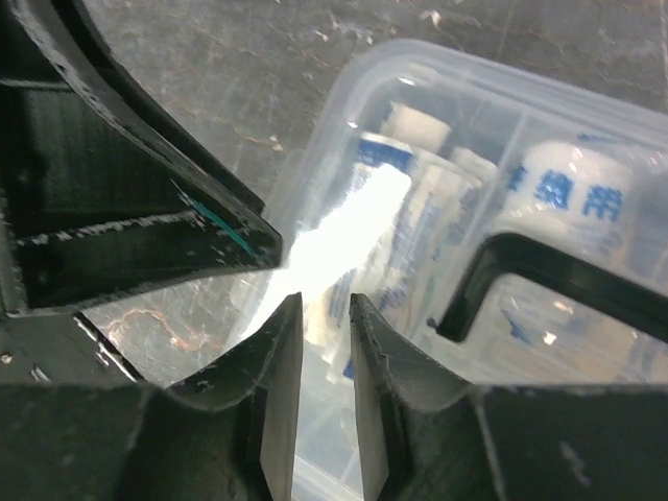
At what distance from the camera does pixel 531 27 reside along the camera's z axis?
257mm

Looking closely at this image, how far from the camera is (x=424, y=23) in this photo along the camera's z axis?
0.277 metres

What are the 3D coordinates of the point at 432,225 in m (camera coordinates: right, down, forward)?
(0.033, -0.008, 0.152)

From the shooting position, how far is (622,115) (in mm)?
242

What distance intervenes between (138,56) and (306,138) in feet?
0.533

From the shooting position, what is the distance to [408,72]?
154 mm

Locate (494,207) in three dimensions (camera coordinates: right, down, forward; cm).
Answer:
(5.2, -1.4, 14.6)

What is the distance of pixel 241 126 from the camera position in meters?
0.321

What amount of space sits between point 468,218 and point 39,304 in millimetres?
132

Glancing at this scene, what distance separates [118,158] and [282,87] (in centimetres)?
20.7

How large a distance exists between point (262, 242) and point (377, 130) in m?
0.056

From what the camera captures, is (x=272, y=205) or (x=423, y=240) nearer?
(x=423, y=240)

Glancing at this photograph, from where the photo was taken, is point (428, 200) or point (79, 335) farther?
point (79, 335)

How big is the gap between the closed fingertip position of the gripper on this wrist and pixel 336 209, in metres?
0.035

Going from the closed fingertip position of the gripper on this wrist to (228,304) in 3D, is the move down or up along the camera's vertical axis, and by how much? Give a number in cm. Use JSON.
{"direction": "down", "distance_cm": 2.2}

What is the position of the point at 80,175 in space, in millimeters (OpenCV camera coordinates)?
(-69, -20, 122)

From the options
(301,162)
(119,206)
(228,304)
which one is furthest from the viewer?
(228,304)

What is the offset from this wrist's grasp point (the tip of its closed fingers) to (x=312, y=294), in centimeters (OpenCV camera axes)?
(-0.5, -0.1, 1.3)

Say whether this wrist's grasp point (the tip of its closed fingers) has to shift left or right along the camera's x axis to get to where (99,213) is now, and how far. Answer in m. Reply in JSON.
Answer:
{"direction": "left", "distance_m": 0.065}

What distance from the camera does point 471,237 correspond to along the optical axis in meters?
0.148

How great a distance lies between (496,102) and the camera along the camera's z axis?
0.483ft

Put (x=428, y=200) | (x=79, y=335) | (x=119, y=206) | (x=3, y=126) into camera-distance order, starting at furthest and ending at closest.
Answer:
(x=79, y=335) → (x=428, y=200) → (x=119, y=206) → (x=3, y=126)

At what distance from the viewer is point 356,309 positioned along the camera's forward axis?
125 mm

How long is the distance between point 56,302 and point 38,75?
0.061 m

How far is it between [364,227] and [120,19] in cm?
32.2

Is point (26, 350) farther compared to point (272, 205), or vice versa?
point (26, 350)

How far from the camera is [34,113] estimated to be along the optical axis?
110 mm
